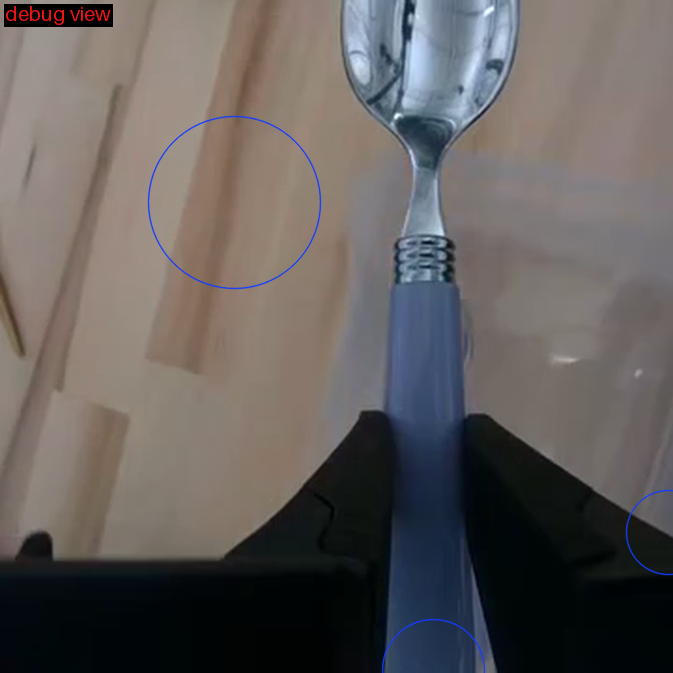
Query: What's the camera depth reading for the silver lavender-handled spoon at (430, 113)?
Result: approximately 0.108m
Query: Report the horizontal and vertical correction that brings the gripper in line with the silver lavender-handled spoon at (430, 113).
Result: 0.001m left and 0.057m up
